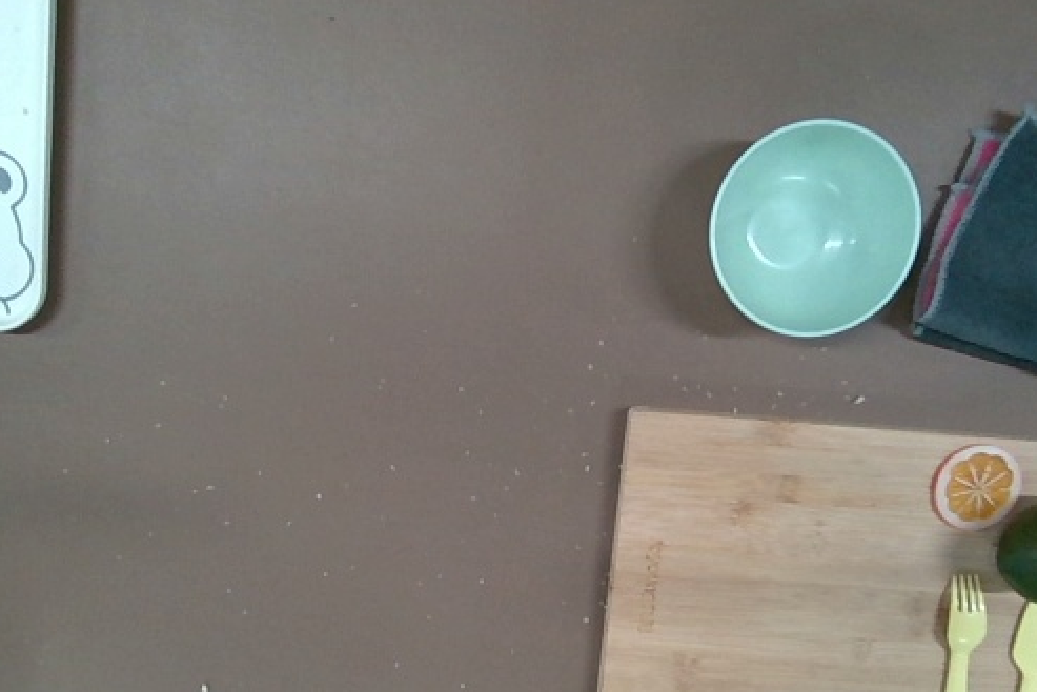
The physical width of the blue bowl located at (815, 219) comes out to 12 centimeters.
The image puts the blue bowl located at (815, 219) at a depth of 49 centimeters.
